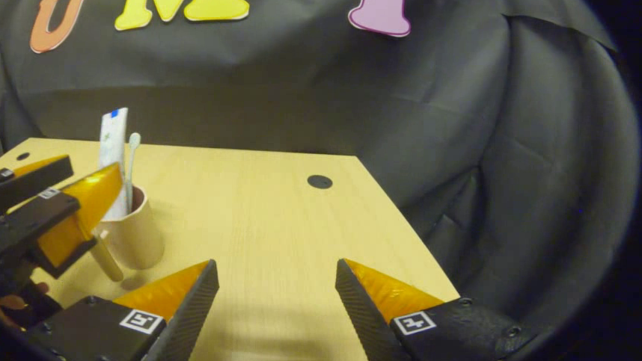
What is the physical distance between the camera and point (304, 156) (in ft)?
1.97

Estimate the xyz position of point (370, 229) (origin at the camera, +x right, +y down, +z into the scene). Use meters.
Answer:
(0.085, 0.096, 0.397)

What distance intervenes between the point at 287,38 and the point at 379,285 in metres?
0.49

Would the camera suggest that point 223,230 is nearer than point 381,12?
Yes

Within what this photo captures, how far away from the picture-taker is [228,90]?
45.8 centimetres

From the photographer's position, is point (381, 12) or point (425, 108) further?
point (425, 108)

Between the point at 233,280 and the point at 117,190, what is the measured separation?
0.602ft

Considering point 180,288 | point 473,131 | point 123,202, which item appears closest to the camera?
point 180,288

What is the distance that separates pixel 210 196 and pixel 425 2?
0.69 m

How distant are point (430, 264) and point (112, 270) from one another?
1.420ft

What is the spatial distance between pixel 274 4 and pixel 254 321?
60.3 cm

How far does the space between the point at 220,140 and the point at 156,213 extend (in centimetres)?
28.1

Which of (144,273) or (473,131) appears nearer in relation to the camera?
(144,273)

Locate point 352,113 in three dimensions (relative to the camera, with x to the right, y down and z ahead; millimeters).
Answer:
(80, -179, 548)

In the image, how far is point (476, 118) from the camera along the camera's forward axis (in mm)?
565

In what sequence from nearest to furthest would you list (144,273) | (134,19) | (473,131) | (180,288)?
(180,288)
(144,273)
(134,19)
(473,131)

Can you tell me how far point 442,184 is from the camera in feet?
2.25

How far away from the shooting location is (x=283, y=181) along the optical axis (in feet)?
1.59

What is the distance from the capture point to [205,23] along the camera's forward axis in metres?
0.35

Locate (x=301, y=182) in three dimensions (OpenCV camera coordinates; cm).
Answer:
(-4.0, 0.6, 49.3)

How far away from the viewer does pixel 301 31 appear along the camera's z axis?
1.310 feet

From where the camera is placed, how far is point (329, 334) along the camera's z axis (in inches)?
8.61

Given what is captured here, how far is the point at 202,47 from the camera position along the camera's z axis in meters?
0.38
